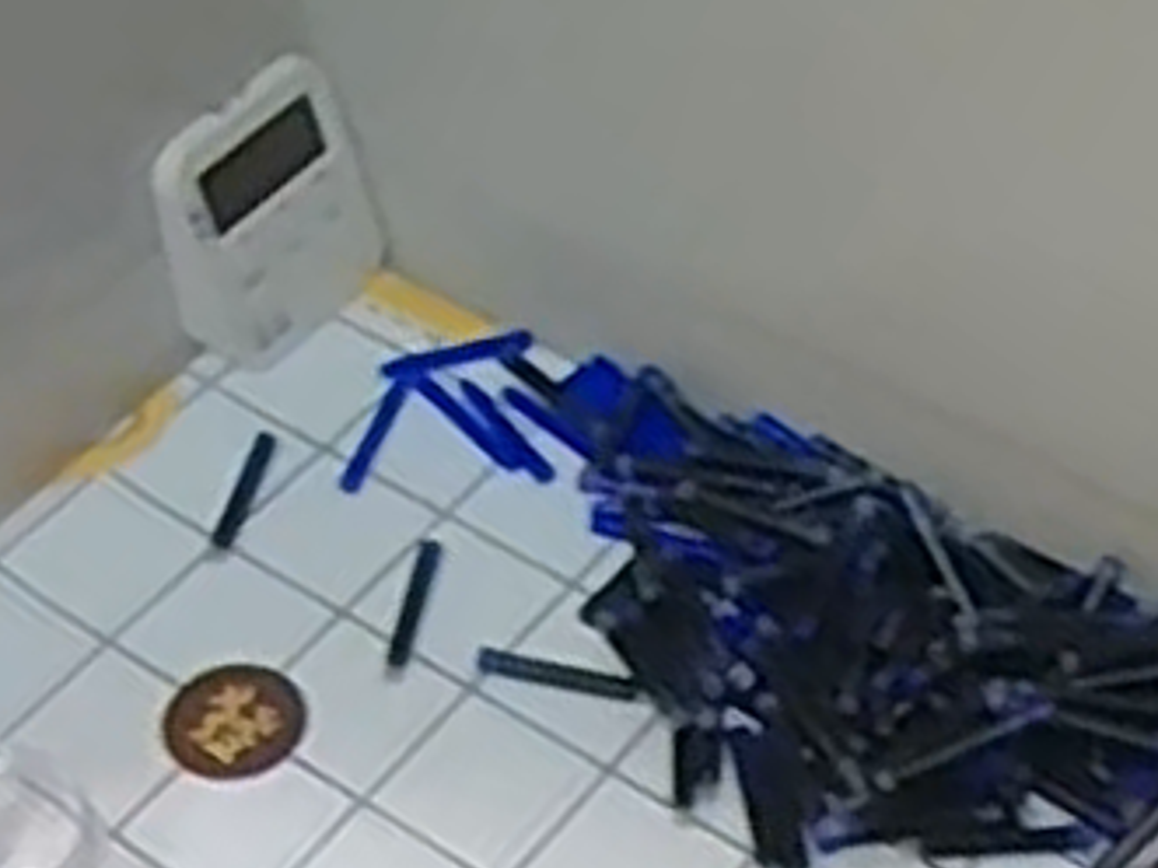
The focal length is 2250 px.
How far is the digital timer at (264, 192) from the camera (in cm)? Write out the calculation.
Opposite edges: (219, 107), (308, 333)
Physical size ≈ 7.7 cm
Size in pixels = √((308 - 219)² + (333 - 107)²) = 243 px
Distance from the camera = focal length × physical size / size in pixels = 2250 × 7.7 / 243 = 71.3 cm
